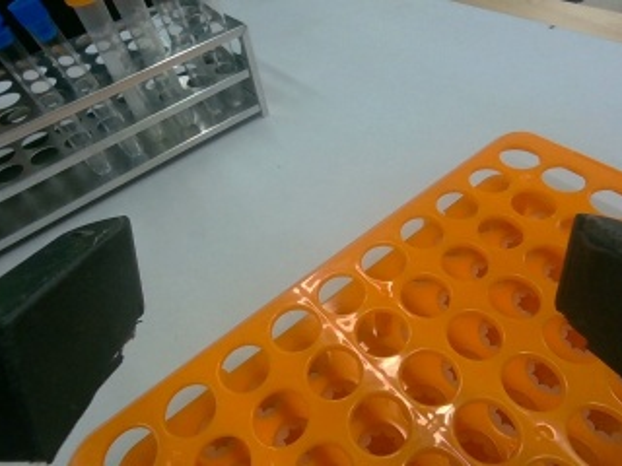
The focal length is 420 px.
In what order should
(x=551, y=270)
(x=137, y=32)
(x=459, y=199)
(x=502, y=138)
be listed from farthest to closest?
(x=137, y=32) > (x=502, y=138) > (x=459, y=199) > (x=551, y=270)

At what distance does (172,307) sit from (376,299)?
124 millimetres

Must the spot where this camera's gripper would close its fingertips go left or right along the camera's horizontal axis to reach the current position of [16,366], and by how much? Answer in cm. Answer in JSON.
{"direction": "left", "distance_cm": 4.9}

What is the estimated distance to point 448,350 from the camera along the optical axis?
141 mm

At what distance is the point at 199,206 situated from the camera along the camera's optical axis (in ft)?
0.924

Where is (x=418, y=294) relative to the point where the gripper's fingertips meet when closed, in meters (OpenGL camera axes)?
(0.031, -0.015, -0.049)

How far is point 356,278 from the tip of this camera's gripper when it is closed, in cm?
5.6

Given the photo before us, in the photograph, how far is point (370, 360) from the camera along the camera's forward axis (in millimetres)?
144

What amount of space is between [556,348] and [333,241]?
0.131 metres

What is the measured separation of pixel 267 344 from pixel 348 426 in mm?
41

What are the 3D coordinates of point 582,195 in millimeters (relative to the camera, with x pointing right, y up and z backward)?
(117, 16, -178)

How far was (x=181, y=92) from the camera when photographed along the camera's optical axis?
298 mm

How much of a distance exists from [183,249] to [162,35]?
0.509ft

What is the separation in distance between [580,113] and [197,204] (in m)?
0.271

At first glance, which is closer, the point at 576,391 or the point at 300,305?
the point at 576,391

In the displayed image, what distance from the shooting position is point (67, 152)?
0.272 meters

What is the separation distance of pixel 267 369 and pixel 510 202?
12.3 cm

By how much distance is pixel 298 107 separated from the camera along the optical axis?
34.3 cm

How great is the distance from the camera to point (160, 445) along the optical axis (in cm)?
13.5

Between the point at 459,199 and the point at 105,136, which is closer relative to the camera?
the point at 459,199

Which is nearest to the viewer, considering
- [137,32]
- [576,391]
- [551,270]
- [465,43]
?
[576,391]

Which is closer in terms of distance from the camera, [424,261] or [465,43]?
[424,261]

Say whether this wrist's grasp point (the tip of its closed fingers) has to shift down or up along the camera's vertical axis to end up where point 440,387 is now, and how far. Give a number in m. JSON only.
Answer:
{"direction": "down", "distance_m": 0.043}

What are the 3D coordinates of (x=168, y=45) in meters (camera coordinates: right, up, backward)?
(-0.096, 0.127, -0.285)

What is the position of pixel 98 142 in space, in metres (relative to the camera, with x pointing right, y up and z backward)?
(-0.139, 0.059, -0.276)

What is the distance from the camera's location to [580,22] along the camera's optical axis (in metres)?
0.407

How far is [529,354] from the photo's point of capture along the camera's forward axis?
0.137 metres
